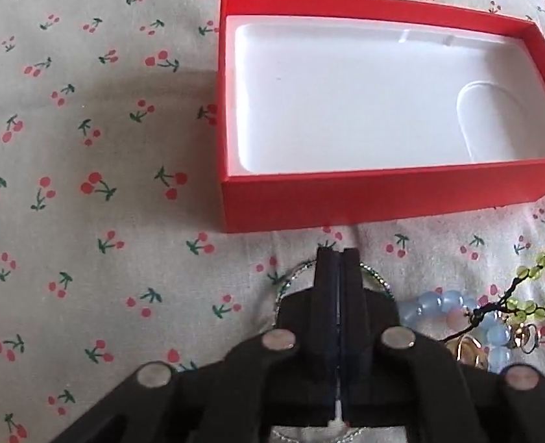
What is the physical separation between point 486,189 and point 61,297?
0.20 meters

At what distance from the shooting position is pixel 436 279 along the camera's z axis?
7.05 inches

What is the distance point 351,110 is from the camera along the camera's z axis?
16.4 cm

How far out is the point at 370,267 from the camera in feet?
0.59

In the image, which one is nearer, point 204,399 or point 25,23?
point 204,399

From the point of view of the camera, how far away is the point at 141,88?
0.626ft

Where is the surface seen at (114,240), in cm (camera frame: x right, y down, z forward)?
(-7.0, 1.0, 16.7)

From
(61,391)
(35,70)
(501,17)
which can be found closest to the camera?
(61,391)

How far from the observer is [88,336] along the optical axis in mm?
155

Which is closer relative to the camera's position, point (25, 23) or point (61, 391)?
point (61, 391)

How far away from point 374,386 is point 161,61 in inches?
7.40

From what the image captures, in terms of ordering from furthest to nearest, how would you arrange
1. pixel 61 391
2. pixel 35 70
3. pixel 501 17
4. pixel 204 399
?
pixel 35 70, pixel 501 17, pixel 61 391, pixel 204 399

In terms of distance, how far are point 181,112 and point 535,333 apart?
21.6cm

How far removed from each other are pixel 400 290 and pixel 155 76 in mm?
162

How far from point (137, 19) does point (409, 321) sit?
22.0cm

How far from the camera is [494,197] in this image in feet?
0.57

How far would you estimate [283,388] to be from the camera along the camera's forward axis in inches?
2.91

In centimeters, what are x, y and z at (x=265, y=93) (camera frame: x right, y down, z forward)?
(-0.4, -5.3, 16.2)

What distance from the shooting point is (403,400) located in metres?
0.07

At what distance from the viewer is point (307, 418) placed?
72 mm

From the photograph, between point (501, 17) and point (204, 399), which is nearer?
point (204, 399)

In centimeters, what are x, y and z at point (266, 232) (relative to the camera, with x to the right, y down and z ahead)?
(-0.3, 0.5, 17.8)

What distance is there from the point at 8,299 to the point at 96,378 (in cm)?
5.5
